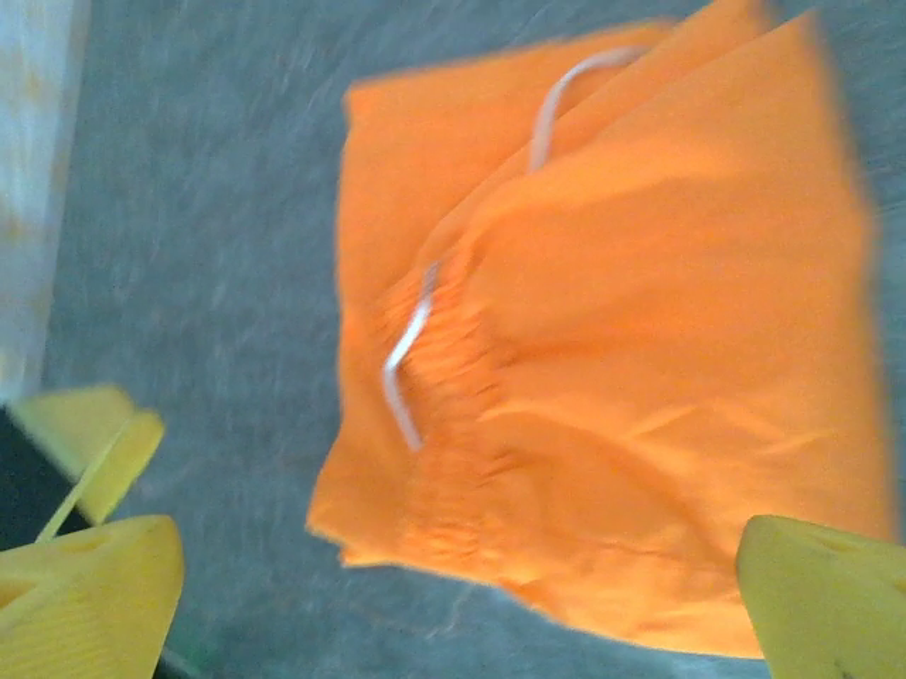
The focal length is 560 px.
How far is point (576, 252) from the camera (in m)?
0.269
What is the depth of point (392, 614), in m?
0.355
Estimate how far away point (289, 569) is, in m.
0.396
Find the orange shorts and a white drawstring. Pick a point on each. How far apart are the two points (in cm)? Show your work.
Orange shorts: at (637, 371), depth ≈ 24.2 cm
White drawstring: at (624, 55), depth ≈ 28.0 cm
Gap across the image ≈ 15.8 cm
Depth gap = 28.0 - 24.2 = 3.8 cm
Straight-line distance = sqrt(gap across the image^2 + depth gap^2) = sqrt(15.8^2 + 3.8^2) = 16.3 cm
